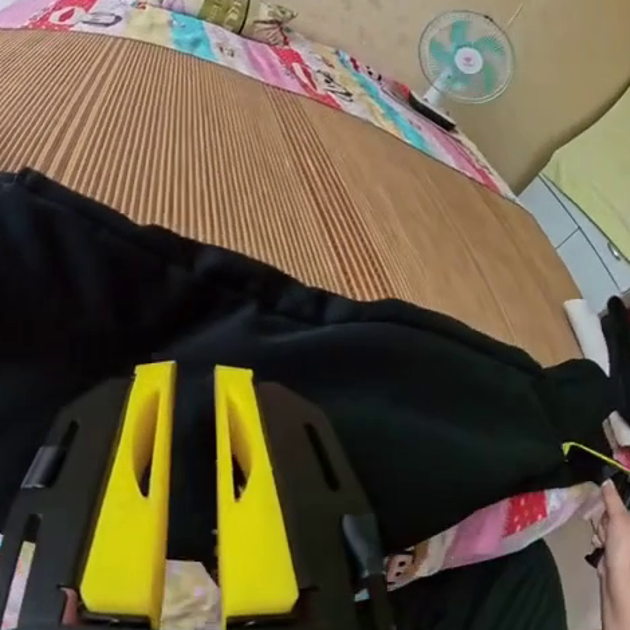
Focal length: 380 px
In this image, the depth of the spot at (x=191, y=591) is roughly 17.5cm.
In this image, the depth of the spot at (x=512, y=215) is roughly 111.6cm.
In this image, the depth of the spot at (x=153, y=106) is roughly 48.0cm.
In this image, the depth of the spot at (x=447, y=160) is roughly 109.0cm.
